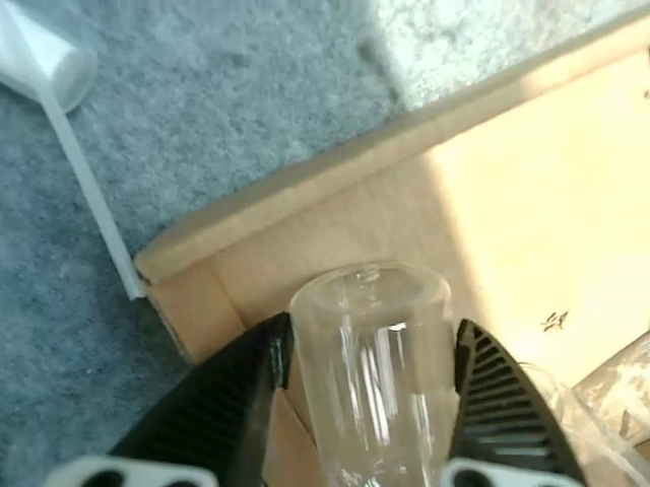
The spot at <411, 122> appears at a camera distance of 4 inches.
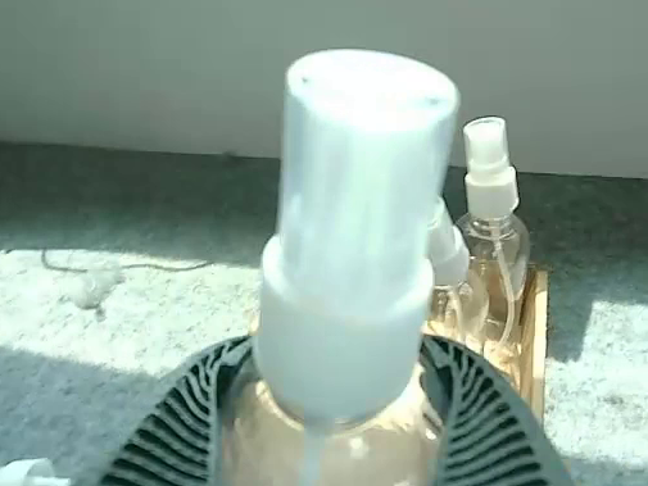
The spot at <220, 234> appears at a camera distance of 18 inches.
